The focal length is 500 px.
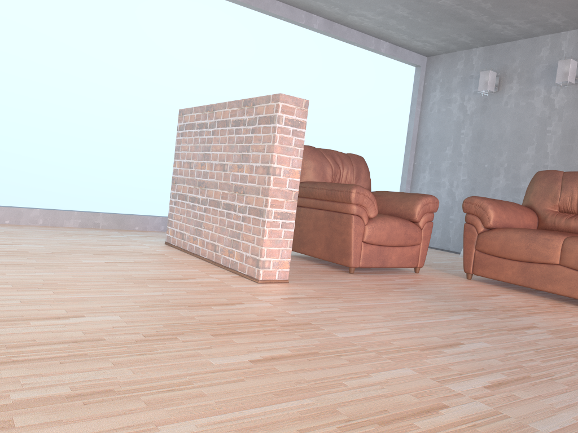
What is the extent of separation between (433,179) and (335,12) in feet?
7.87

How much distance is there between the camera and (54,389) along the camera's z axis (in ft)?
3.95

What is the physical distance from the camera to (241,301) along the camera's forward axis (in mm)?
2310

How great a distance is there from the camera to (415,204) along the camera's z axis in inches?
151

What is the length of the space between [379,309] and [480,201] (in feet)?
5.91

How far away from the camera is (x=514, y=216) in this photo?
393cm

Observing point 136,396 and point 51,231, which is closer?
point 136,396

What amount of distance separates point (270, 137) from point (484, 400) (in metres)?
1.78

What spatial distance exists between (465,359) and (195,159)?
239 cm

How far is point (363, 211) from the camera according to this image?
11.4 feet

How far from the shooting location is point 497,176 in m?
5.66

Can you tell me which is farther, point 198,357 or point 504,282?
point 504,282

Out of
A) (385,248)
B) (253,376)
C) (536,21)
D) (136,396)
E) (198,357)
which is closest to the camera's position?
(136,396)

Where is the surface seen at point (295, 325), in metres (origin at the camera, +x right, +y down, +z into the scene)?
(0.03, 0.44, 2.02)

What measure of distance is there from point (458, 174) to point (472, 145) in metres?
0.38

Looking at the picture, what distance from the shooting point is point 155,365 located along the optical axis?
1429 millimetres

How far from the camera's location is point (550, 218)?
4006mm

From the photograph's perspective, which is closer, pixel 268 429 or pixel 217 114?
pixel 268 429

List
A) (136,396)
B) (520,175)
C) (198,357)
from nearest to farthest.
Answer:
(136,396) < (198,357) < (520,175)

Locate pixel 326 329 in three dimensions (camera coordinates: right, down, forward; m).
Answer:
(0.15, 0.45, 2.01)

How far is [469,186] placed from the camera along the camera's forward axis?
593 cm

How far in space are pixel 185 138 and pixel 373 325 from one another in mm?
2221

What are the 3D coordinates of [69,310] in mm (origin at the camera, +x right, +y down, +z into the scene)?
(-816, 350, 1863)
